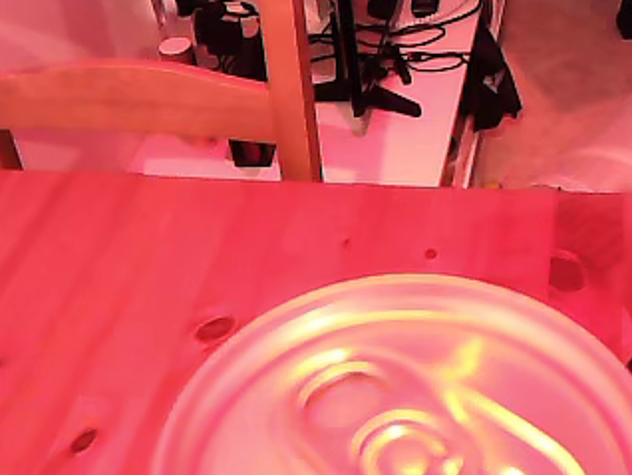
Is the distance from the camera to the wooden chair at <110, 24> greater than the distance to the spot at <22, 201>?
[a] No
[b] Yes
b
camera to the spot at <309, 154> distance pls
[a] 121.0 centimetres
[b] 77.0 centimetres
b
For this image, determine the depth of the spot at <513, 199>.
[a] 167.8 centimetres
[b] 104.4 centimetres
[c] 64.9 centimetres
c
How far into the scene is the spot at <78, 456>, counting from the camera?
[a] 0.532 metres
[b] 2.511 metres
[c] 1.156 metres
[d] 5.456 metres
a
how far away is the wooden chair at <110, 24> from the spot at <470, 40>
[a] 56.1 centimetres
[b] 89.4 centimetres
a
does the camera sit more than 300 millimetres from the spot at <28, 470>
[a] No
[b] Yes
b
